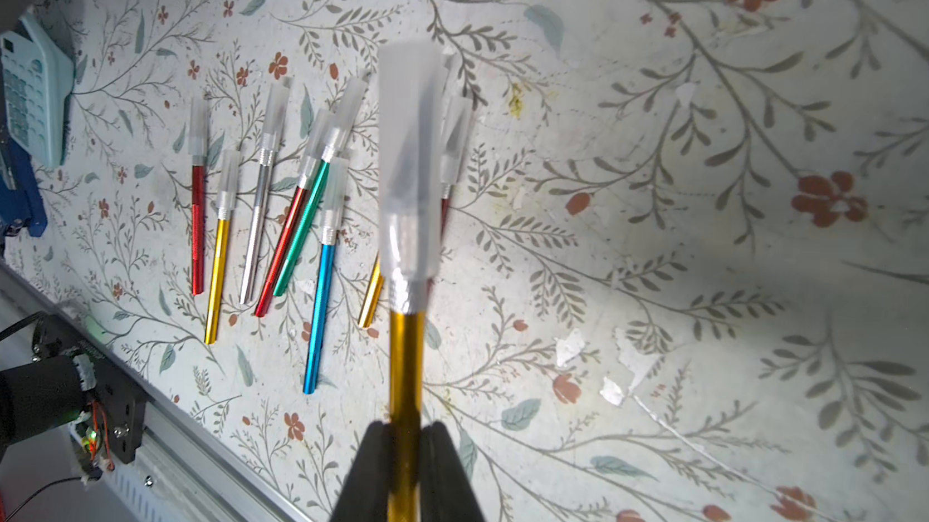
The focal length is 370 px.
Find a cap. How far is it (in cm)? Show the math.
Pixel: (340, 165)
Edges: (327, 243), (338, 155)
Apparent size = sqrt((338 - 327)**2 + (243 - 155)**2) = 89 px
Physical size ~ 4.9 cm
Depth = focal length * physical size / apparent size = 370 * 4.9 / 89 = 20.4 cm
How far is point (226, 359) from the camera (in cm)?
28.6
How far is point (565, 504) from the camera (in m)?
0.174
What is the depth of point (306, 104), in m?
0.240
